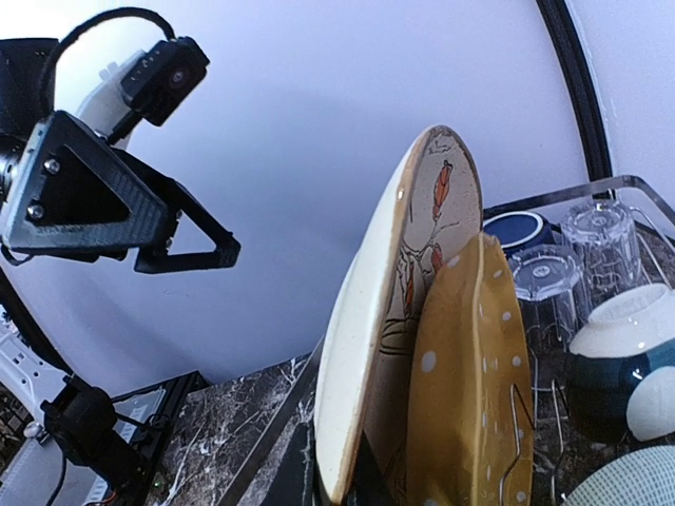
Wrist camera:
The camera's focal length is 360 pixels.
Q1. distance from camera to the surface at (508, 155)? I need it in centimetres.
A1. 44.4 centimetres.

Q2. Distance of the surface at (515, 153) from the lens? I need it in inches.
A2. 17.4 inches.

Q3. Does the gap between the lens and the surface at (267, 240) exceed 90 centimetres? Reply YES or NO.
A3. NO.

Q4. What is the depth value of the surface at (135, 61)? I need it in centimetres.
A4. 16.8 centimetres.

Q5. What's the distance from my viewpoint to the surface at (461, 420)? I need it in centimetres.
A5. 10.4 centimetres.

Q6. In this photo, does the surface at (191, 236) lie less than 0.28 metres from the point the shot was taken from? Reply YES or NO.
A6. NO.

